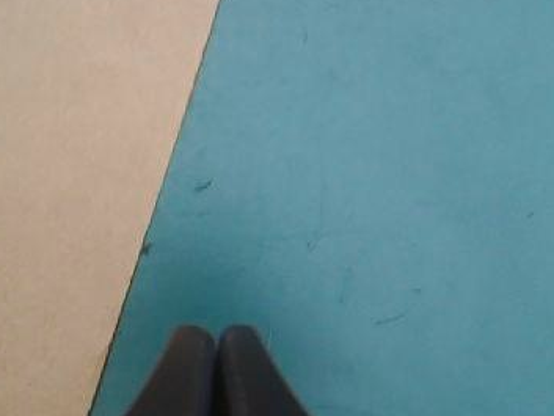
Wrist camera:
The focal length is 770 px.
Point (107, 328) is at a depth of 283 mm.
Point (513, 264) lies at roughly 301 mm from the camera.
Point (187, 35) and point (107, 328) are 116 mm apart.
